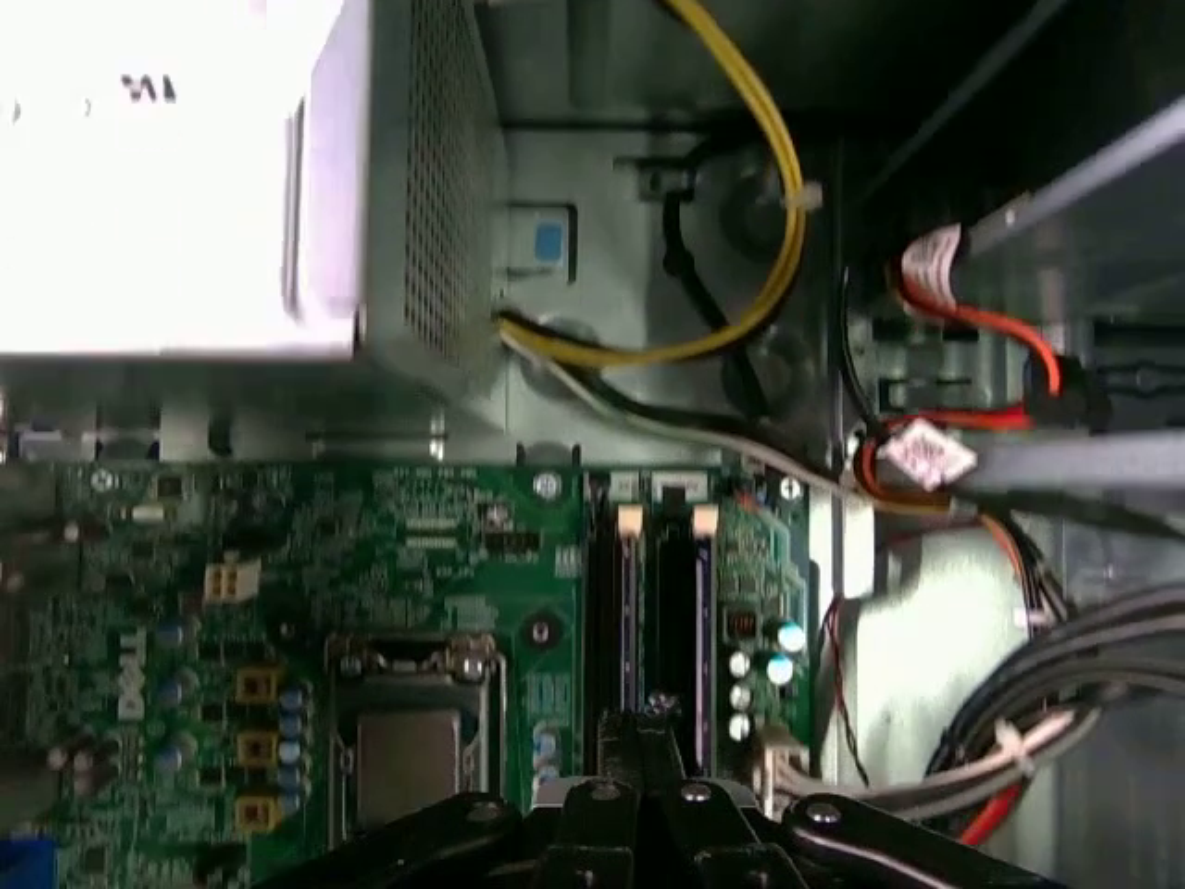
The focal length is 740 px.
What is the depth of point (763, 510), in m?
0.221
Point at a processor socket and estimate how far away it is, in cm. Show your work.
Pixel: (417, 704)
Edge pixels: (337, 740), (502, 738)
Span in pixels = sqrt((502 - 337)^2 + (740 - 738)^2) = 165 px
Real span ≈ 4.8 cm
Distance from the camera = focal length * real span / span in pixels = 740 * 4.8 / 165 = 21.5 cm
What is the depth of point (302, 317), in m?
0.079
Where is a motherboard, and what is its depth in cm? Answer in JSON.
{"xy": [265, 658], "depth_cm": 21.7}
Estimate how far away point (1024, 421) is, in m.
0.153
